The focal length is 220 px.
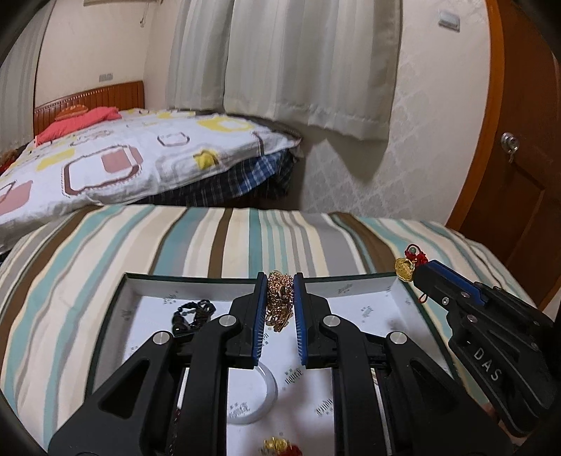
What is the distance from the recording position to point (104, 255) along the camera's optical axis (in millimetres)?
236

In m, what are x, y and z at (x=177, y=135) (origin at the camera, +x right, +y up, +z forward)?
(-0.371, 0.326, 0.667)

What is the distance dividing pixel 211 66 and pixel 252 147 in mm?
681

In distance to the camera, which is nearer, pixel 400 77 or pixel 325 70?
pixel 400 77

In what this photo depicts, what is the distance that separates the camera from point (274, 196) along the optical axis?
3.534 ft

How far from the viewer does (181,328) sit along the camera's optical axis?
17.2cm

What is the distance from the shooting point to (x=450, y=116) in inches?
19.77

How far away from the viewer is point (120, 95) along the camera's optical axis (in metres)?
1.528

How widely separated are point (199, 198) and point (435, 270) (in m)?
0.683

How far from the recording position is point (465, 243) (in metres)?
0.400

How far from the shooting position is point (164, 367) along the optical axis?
0.048 m

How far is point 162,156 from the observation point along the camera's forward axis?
1.840ft

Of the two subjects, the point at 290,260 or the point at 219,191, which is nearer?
the point at 290,260

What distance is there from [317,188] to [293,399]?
909 millimetres

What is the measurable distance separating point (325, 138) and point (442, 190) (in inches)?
20.49

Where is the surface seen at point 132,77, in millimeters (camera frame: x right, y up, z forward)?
(-1693, 1694, 1563)

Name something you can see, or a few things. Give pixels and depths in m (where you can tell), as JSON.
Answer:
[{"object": "gold chain", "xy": [278, 298]}, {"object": "bedspread", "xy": [105, 245], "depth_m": 0.251}, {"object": "curtain", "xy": [309, 63], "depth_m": 0.667}, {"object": "tray", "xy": [350, 291], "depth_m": 0.243}]

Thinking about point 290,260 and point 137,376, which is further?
point 290,260
